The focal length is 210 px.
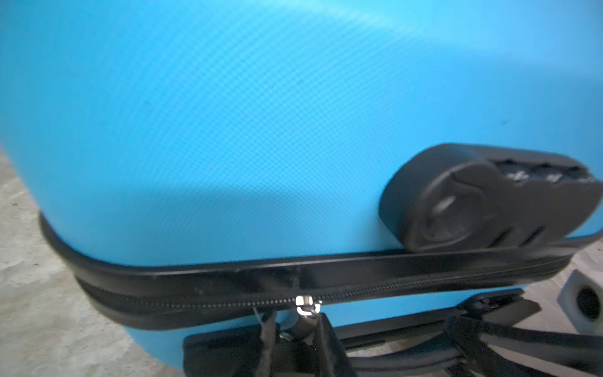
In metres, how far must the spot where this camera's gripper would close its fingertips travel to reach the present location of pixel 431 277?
0.068

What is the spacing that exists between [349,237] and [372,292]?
0.116 ft

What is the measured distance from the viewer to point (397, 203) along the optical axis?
0.211 feet

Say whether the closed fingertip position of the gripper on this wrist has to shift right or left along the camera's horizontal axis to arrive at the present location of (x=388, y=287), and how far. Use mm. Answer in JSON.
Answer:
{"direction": "right", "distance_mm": 44}

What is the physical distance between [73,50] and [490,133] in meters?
0.105

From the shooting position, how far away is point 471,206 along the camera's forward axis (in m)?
0.066

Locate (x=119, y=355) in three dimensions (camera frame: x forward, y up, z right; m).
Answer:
(0.146, -0.103, -0.120)

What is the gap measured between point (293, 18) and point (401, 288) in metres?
0.105

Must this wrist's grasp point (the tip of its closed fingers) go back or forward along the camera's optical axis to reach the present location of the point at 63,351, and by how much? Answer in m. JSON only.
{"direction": "forward", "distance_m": 0.050}

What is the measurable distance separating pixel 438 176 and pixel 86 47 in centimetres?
8.5

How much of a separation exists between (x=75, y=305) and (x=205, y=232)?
190 mm

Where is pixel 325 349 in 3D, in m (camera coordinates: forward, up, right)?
(0.063, -0.043, 0.010)

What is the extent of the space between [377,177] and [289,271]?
1.74 inches

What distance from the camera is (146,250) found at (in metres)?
0.067

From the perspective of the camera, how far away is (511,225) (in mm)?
75

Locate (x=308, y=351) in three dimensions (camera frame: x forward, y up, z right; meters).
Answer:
(0.068, -0.046, 0.005)

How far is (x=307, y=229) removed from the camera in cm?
7.1

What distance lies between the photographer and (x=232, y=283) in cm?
7.7

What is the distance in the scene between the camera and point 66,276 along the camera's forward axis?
184 millimetres

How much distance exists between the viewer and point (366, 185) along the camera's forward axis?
65 millimetres

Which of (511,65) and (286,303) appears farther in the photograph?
(286,303)

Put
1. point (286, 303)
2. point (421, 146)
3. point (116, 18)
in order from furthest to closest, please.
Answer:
point (286, 303) > point (421, 146) > point (116, 18)

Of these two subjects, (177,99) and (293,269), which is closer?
(177,99)

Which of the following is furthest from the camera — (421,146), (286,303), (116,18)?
(286,303)

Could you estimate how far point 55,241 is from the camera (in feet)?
0.220

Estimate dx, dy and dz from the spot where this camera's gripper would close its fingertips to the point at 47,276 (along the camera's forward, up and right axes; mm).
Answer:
(88, -12, -211)

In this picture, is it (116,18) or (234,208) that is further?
(234,208)
